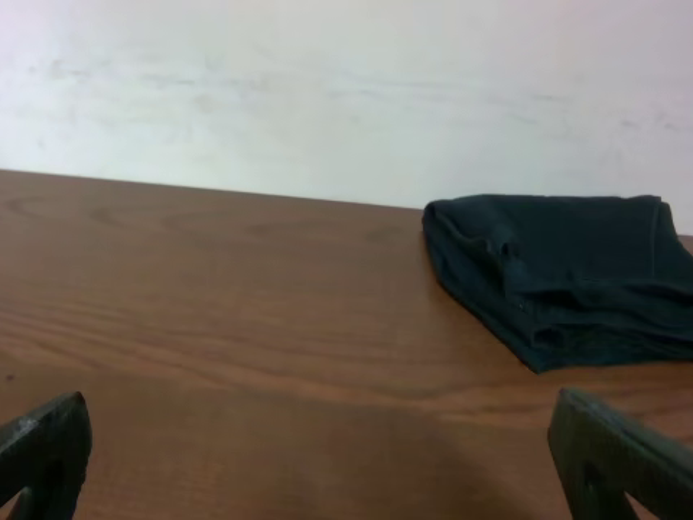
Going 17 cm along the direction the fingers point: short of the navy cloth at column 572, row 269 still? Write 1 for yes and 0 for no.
1

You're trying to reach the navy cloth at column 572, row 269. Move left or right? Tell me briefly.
right

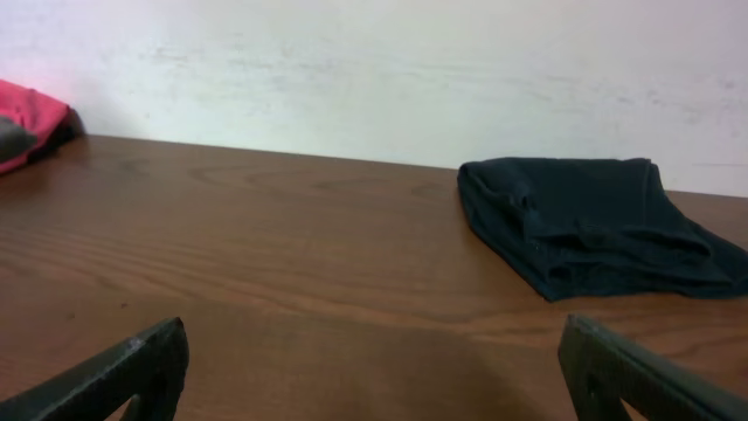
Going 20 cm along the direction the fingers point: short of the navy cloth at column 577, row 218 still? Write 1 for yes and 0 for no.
1

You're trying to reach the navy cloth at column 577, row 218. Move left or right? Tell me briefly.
right

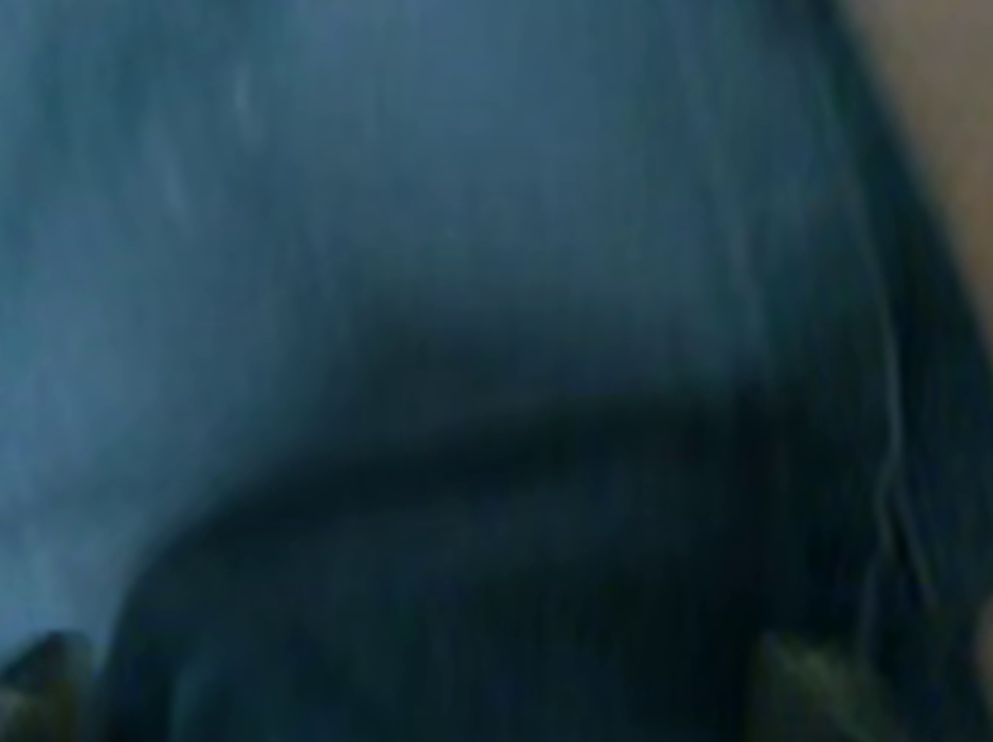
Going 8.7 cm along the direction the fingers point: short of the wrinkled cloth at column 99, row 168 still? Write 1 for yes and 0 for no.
0

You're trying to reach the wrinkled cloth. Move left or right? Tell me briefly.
left

